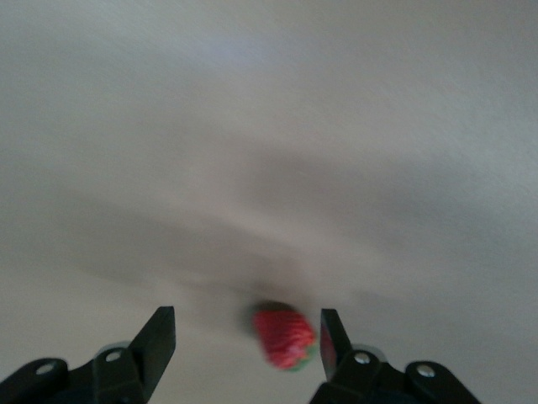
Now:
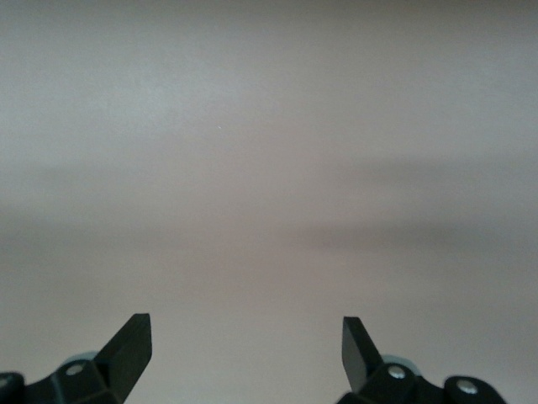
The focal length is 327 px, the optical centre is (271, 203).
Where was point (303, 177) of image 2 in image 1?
[89, 158]
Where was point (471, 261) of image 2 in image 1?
out of view
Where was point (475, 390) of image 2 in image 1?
on the gripper
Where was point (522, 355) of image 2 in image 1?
out of view
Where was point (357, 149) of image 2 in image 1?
[238, 139]
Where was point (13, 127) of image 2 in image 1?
out of view
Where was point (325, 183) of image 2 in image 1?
[141, 194]
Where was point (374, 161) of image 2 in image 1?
[269, 182]
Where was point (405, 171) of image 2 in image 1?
[332, 231]
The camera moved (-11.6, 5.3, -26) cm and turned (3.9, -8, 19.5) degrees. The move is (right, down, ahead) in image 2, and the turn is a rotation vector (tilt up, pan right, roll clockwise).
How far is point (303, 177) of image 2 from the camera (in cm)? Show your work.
In image 1: (89, 158)
Lens distortion: small
Without the rotation = (89, 158) rotated by (-3.9, 8, -19.5) degrees = (144, 234)
Parallax in x = 144 - 303 = -159 px
Pixels from centre = 144 - 271 = -127 px
Depth = (focal length * move right - pixels from centre * move ahead) / parallax = (327 * (-11.6) - (-127) * (-26)) / (-159) = (-3793.2 - 3302) / (-159) = -7095.2 / (-159) = 44.6 cm
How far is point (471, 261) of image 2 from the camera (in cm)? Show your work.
In image 1: out of view, so can't triangulate
Estimated depth ~ 45.2 cm
